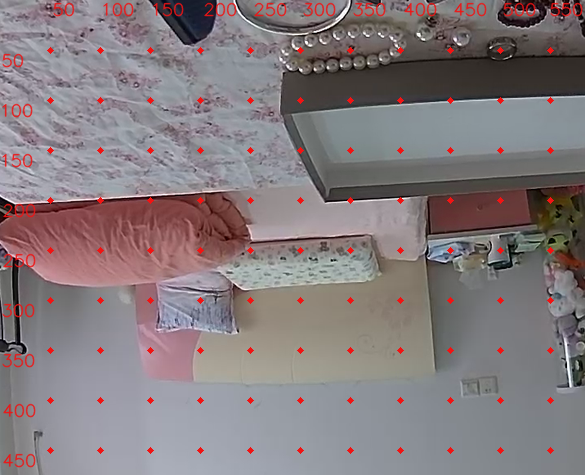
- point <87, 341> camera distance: 9.0 ft
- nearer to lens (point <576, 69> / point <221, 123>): Point <576, 69>
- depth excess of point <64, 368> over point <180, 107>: 7.7 ft
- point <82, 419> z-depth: 8.7 ft
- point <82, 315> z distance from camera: 9.1 ft
